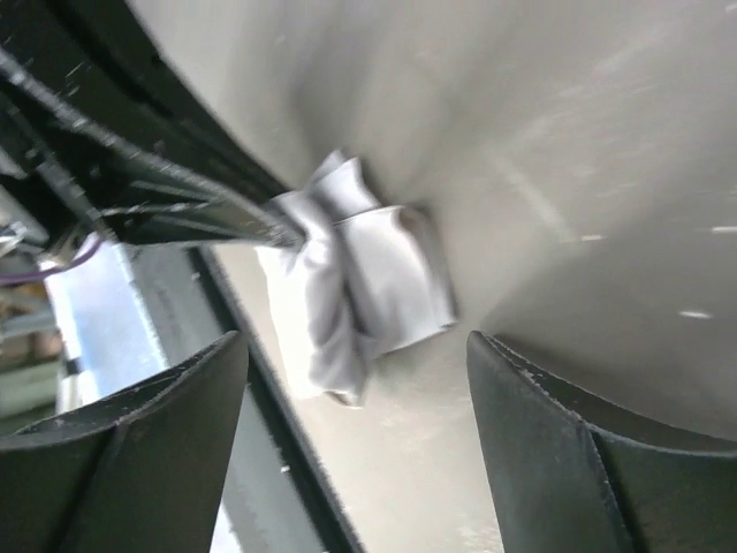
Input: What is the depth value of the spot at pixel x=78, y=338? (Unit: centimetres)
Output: About 70.9 centimetres.
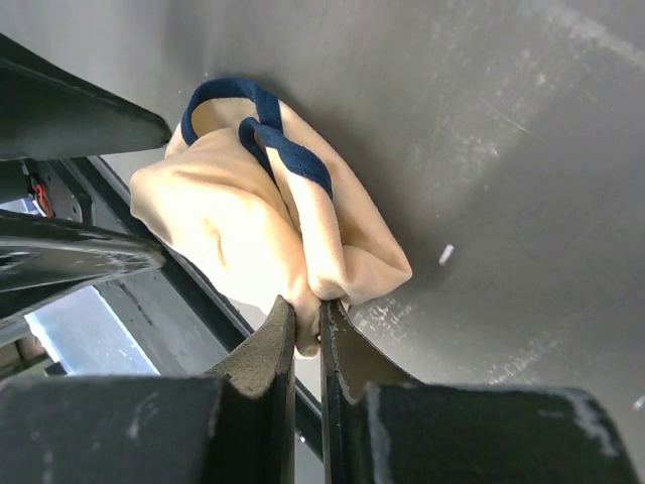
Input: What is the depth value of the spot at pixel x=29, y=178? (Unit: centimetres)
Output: About 32.8 centimetres.
